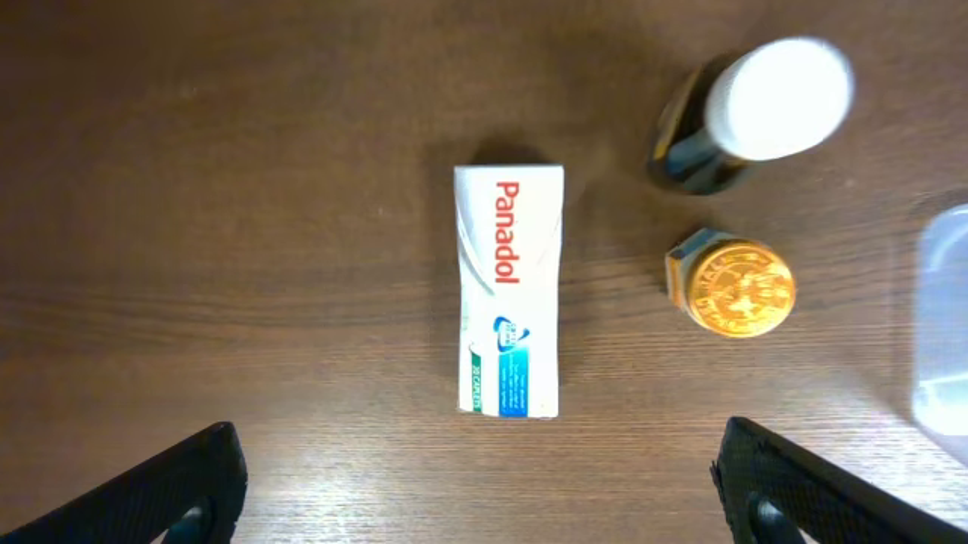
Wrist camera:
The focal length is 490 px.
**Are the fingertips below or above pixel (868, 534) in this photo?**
Above.

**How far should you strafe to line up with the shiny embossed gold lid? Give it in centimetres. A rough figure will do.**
Right by 10 cm.

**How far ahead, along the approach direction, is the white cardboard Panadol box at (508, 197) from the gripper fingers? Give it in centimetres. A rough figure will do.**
15 cm.

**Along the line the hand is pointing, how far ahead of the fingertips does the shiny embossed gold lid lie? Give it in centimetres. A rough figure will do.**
10 cm.

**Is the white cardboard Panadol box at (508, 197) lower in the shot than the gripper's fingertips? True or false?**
False.

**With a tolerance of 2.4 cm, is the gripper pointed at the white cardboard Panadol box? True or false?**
True.

